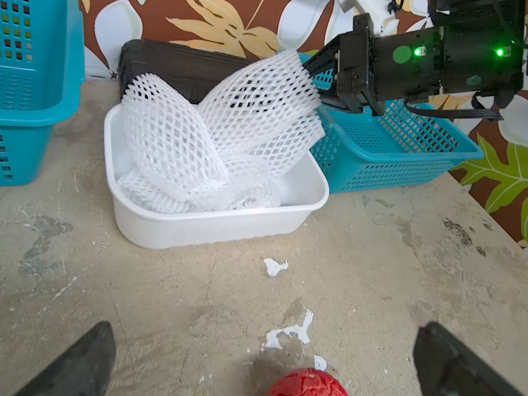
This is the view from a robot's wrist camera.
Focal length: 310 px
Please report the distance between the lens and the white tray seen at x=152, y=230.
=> The white tray sits about 268 mm away.
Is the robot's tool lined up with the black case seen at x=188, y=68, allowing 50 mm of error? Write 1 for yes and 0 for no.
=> 0
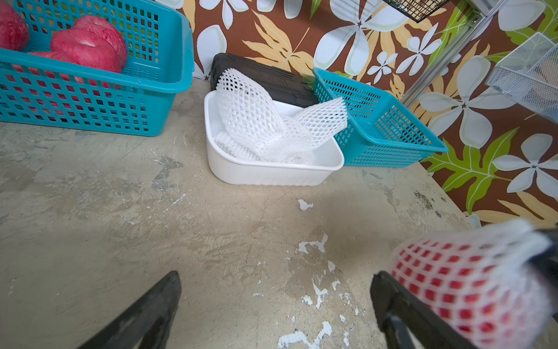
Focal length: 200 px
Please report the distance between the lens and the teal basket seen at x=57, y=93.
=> The teal basket seen at x=57, y=93 sits about 210 mm away.
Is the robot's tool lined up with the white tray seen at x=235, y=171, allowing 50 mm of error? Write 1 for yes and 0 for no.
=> 0
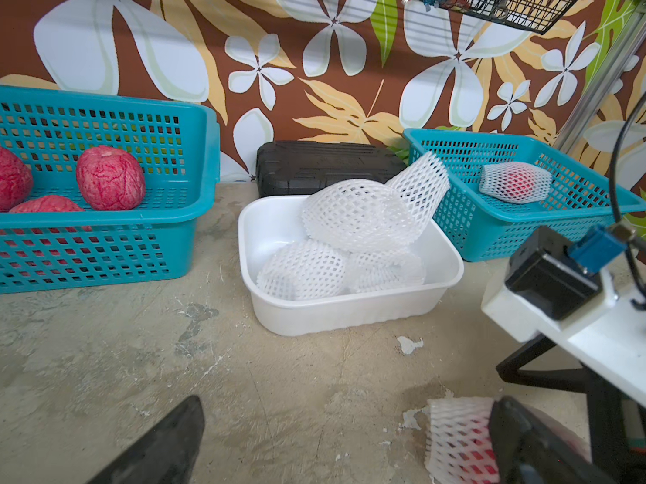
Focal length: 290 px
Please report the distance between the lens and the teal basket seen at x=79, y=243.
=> The teal basket seen at x=79, y=243 sits about 247 mm away.
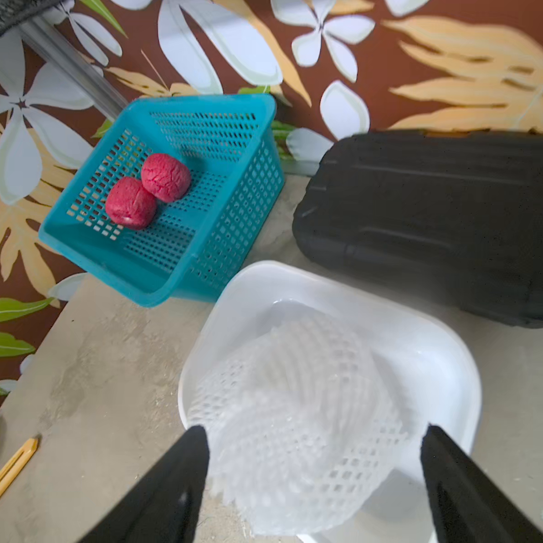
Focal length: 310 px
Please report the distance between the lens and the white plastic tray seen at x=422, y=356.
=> The white plastic tray sits about 270 mm away.
